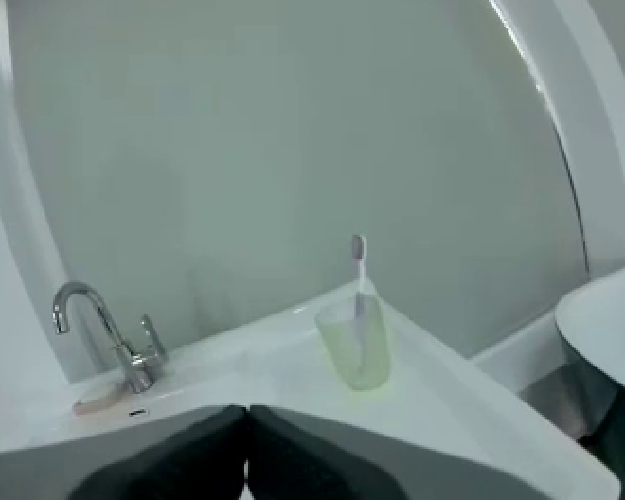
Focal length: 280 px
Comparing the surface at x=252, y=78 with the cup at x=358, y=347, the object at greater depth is the surface at x=252, y=78.
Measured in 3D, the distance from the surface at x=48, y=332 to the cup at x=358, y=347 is 736 millimeters.
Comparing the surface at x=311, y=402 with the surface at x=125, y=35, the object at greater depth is the surface at x=125, y=35.
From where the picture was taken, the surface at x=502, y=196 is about 741 millimeters away.
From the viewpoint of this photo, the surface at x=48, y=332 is 508 millimeters away.
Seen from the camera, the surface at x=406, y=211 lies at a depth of 716 millimeters.
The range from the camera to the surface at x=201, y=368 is 512 millimeters.
